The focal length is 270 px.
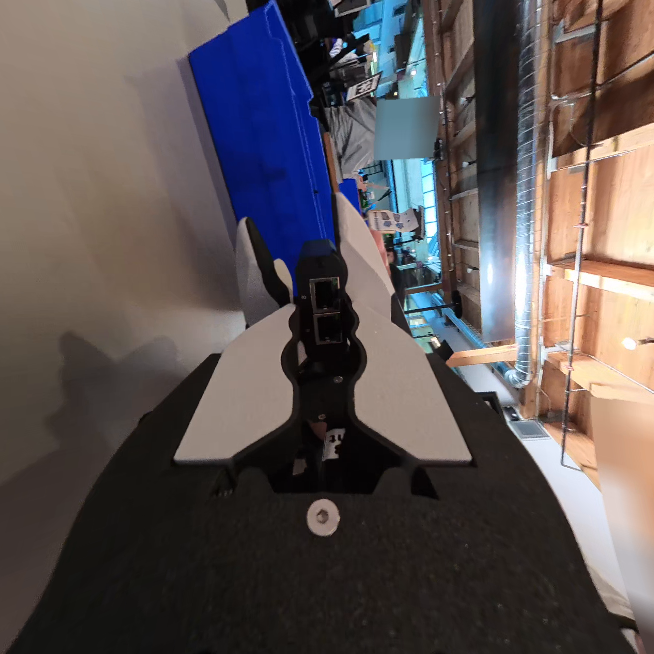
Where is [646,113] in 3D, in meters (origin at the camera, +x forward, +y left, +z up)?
(2.459, -2.862, 1.915)

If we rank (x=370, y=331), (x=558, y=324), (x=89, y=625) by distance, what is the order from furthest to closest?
(x=558, y=324) > (x=370, y=331) > (x=89, y=625)

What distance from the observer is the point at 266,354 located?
0.093m

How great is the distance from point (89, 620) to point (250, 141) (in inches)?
14.16

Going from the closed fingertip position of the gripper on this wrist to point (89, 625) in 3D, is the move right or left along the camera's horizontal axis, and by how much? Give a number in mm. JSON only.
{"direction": "left", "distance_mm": 32}

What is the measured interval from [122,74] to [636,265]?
429.4cm

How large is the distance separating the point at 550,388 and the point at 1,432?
5.541m

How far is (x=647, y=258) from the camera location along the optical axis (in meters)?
2.708

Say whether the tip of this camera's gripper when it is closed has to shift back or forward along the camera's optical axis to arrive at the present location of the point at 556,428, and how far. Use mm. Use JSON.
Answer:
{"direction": "forward", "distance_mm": 3991}

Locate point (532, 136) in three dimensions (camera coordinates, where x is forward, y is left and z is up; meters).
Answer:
(2.912, -2.182, 2.019)

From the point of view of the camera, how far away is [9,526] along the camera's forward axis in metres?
0.107

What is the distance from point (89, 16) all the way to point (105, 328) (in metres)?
0.205

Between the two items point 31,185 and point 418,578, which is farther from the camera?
point 31,185

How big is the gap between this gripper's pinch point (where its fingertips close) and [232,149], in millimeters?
271

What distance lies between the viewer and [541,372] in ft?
13.276

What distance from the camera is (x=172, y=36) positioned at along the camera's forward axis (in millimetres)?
266

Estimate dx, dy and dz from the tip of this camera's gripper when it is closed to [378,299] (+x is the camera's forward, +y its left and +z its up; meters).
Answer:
(0.000, -0.028, 0.005)

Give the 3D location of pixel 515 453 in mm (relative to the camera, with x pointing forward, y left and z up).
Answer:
(63, -44, -29)

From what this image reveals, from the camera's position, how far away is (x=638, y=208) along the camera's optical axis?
270.2 cm

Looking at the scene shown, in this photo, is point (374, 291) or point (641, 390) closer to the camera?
point (374, 291)

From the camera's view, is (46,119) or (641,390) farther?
(641,390)

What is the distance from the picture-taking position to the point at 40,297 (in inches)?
5.05

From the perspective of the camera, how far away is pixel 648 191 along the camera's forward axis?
2592mm

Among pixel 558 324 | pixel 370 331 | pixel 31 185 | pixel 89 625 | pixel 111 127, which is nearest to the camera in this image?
pixel 89 625

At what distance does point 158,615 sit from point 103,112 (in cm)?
25.6

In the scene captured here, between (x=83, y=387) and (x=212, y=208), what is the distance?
21.3cm

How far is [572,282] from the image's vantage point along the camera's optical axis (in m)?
3.656
